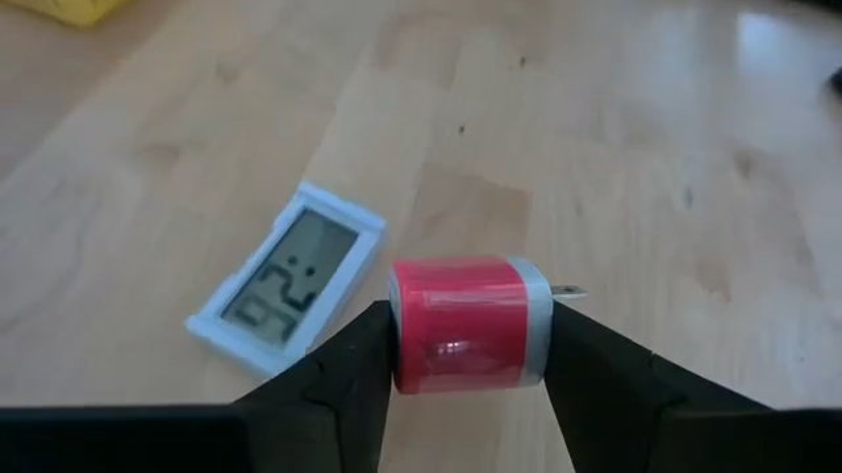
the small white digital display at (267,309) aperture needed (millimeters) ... 21
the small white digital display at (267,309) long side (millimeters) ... 45
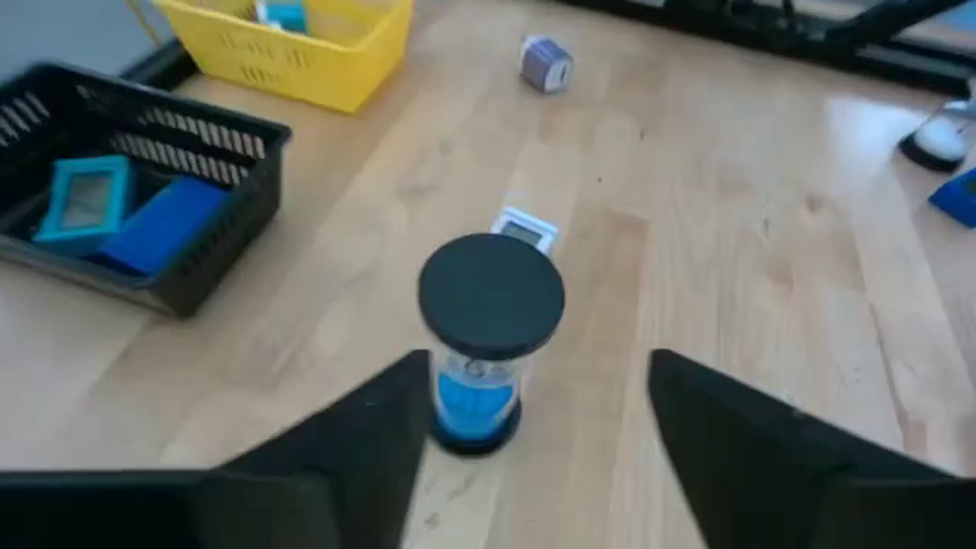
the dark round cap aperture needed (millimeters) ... 44
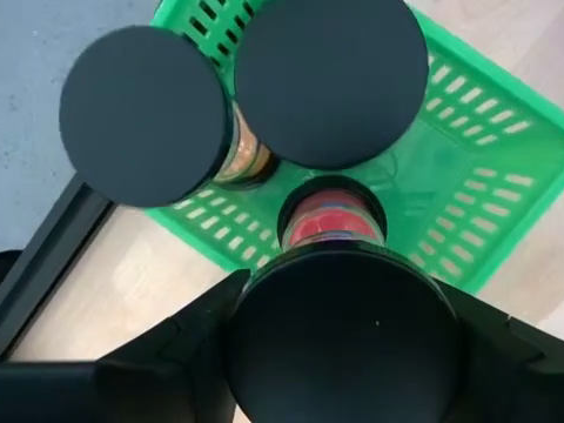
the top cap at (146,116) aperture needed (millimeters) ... 43
